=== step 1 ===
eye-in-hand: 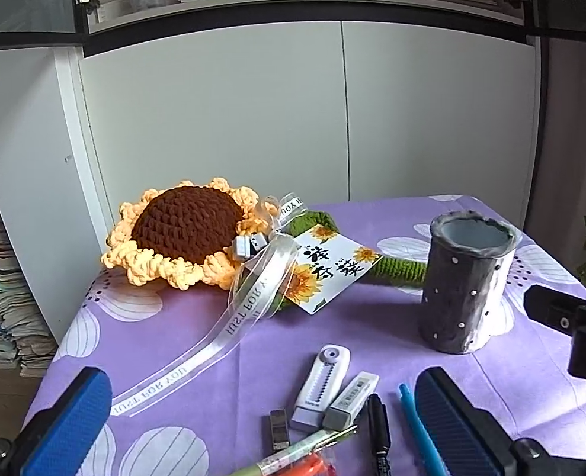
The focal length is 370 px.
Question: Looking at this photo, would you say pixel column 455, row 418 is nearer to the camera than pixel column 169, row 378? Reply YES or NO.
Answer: YES.

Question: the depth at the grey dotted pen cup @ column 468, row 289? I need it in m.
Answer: The camera is 0.245 metres from the grey dotted pen cup @ column 468, row 289.

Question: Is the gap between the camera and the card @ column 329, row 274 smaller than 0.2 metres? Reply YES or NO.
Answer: NO.

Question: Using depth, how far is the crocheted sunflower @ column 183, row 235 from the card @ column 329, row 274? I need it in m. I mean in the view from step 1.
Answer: About 0.153 metres, straight-line.

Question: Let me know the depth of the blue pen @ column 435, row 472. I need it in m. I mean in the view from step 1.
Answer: Close to 0.175 metres.

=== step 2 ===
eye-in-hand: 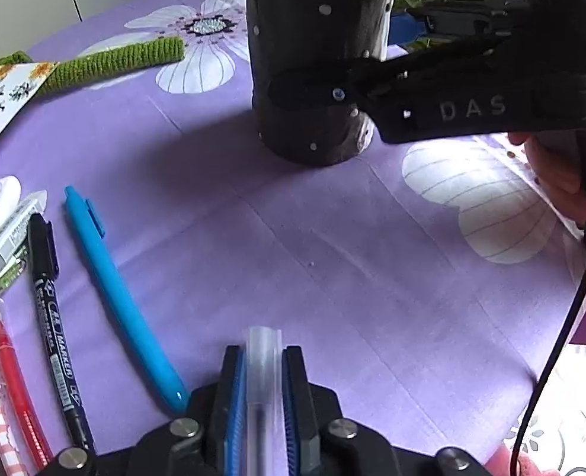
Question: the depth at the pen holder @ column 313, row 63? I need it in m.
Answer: Depth: 0.140 metres.

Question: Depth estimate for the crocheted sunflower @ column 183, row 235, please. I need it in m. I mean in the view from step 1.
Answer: Approximately 0.364 metres.

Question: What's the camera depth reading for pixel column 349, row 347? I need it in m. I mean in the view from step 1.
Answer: Pixel column 349, row 347 sits about 0.289 metres away.

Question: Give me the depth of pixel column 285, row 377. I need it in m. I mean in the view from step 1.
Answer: The depth is 0.265 metres.

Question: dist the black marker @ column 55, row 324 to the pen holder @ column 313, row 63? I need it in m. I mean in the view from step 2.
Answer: Close to 0.156 metres.

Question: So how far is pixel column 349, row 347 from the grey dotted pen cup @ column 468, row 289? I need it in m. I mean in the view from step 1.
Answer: I'd say 0.109 metres.

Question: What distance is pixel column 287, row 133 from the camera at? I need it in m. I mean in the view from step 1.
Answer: Estimated at 0.706 metres.

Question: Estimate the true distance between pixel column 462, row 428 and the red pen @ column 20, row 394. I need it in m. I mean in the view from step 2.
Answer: Around 0.182 metres, point to point.

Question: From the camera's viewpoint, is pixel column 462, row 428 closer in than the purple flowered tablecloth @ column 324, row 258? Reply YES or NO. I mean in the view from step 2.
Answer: YES.

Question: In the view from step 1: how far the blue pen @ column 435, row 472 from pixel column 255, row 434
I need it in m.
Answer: Around 0.122 metres, point to point.

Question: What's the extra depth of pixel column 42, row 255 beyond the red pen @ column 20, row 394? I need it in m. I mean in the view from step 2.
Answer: 0.036 metres.

